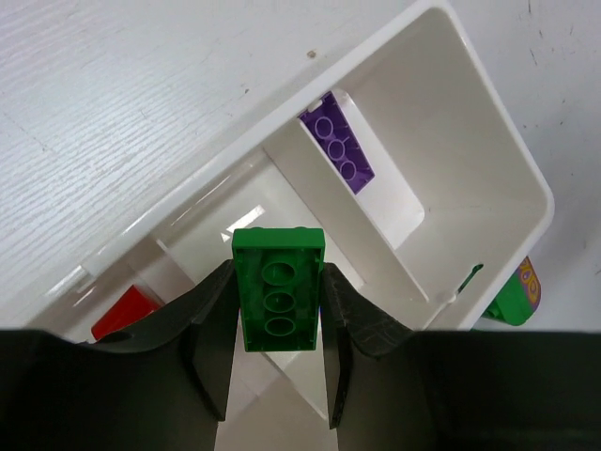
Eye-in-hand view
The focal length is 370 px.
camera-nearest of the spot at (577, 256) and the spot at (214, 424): the spot at (214, 424)
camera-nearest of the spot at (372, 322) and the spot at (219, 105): the spot at (372, 322)
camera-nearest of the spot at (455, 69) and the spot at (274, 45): the spot at (455, 69)
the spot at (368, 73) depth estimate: 24 centimeters
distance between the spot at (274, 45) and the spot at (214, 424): 23 centimeters
